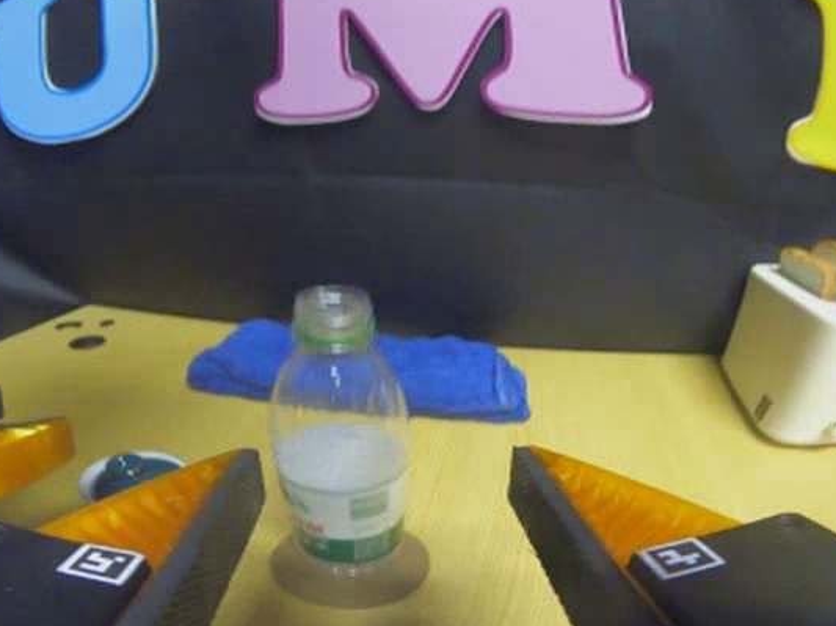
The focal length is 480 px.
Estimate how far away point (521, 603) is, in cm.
22.8
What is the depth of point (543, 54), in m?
0.378
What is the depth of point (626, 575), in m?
0.070
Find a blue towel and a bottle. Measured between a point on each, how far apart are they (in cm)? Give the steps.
Blue towel: at (460, 378), depth ~ 49.6 cm
Bottle: at (334, 402), depth ~ 18.5 cm
Difference in the image plane ~ 11.2 cm
Depth difference = 49.6 - 18.5 = 31.1 cm
Straight-line distance = sqrt(difference in the image plane**2 + depth difference**2) = sqrt(11.2**2 + 31.1**2) = 33.1 cm
